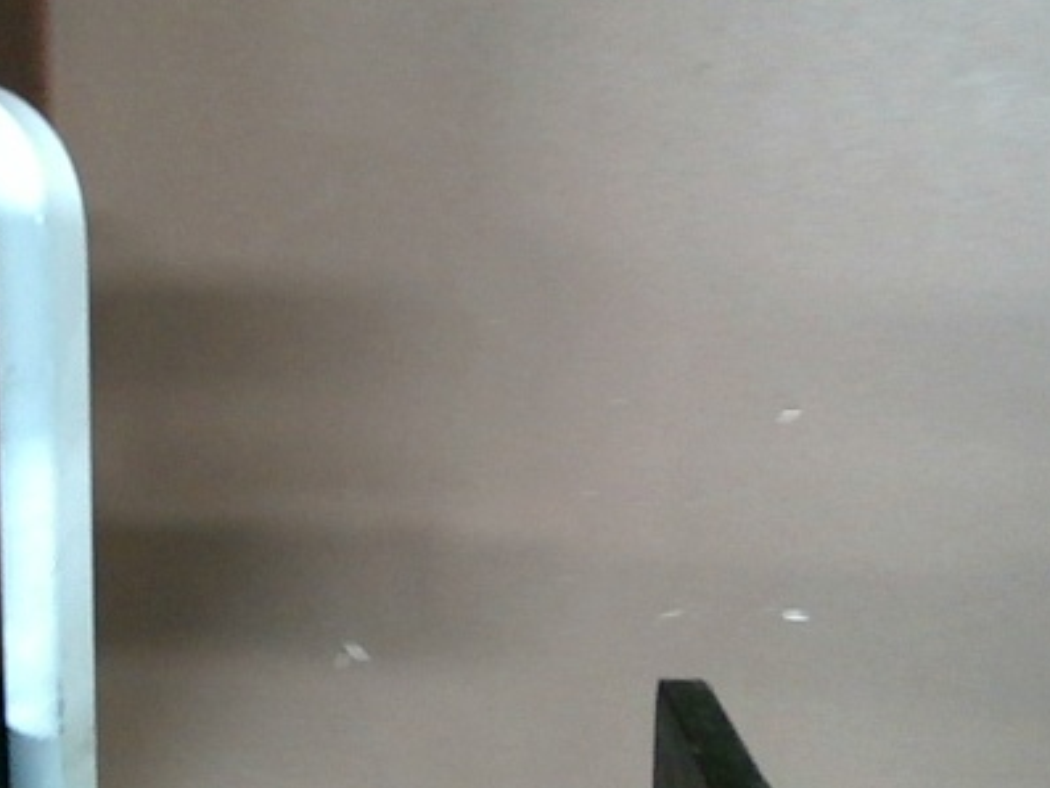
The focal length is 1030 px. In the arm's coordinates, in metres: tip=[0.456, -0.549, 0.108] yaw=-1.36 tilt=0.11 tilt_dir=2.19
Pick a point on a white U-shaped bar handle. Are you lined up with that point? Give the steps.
White U-shaped bar handle: pixel (6, 144)
Where the gripper would land: (423, 522)
Error right in the picture ≈ -0.033 m
Error up in the picture ≈ 0.092 m
Picture right, in the arm's axes = (cos(yaw), sin(yaw)) = (cos(-1.36), sin(-1.36)) = (0.209, -0.978)
Picture up, in the arm's axes = (-sin(yaw), cos(yaw)) = (0.978, 0.209)
Move = error right × picture right + error up × picture up = -0.033 × (0.209, -0.978) + 0.092 × (0.978, 0.209) = (0.083, 0.052) m
New position = tip + move = (0.456, -0.549) + (0.083, 0.052) = (0.539, -0.497) m
Length of the move = √(0.083² + 0.052²) = 0.098 m
Lined up (within 0.02 m)? 0.098 ≥ 0.02, so no
